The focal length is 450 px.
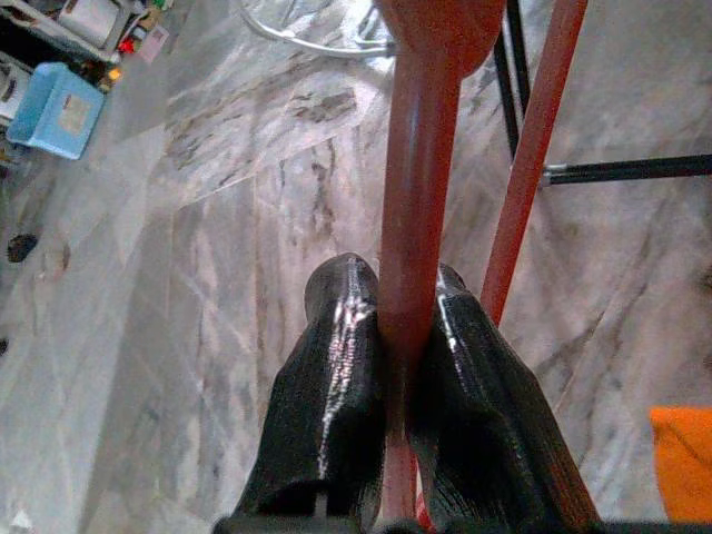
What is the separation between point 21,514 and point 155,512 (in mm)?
550

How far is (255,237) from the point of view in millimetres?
1086

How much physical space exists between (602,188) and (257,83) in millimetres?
903

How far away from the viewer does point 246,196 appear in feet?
3.73

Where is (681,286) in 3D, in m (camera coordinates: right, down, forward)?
(0.468, 0.034, 0.653)

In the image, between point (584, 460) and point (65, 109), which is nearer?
point (584, 460)

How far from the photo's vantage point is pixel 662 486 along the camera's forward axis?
59.4cm

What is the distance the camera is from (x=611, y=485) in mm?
632

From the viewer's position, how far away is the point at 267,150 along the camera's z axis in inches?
44.82

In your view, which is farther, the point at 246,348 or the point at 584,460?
the point at 246,348

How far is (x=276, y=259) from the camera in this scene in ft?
3.40

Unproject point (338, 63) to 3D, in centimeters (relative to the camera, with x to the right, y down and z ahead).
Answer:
(-4.4, -48.0, 109.3)

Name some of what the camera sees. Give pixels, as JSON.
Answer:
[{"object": "hanger", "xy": [418, 234]}]

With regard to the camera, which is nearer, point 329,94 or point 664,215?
point 664,215

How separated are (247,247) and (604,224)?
2.476ft

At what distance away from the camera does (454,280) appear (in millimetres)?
82

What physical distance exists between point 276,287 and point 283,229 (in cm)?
13.6

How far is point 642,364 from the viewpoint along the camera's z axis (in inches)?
25.63
